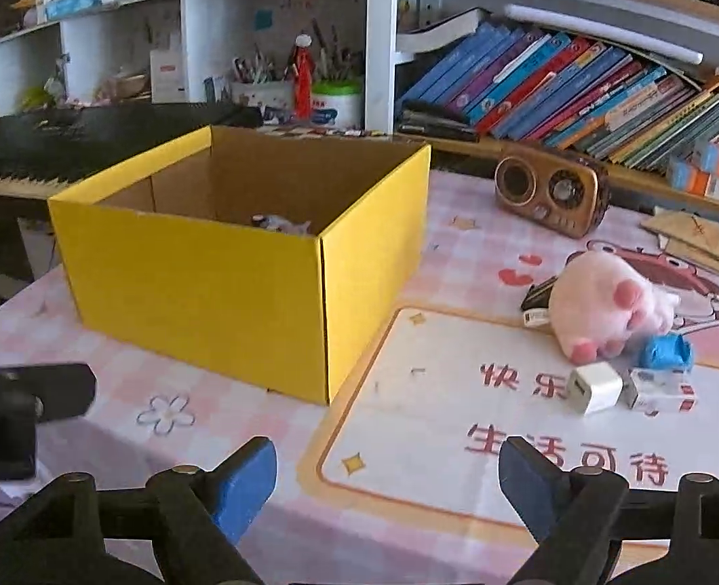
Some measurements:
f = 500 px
> Say the depth of pixel (76, 4). Use centimeters.
91.2 centimeters
> Could you work out the distance between the wooden radio at (553, 194) and the blue toy at (665, 353)? Use centimeters.
27.2 centimeters
> Estimate the true distance between pixel (384, 488) and the pink plush pig at (608, 299). Use centimeters.
19.8 centimeters
> Could you work out the distance between the small white box at (658, 394) and the white charger cube at (594, 387)? Use centimeters.
5.8 centimeters
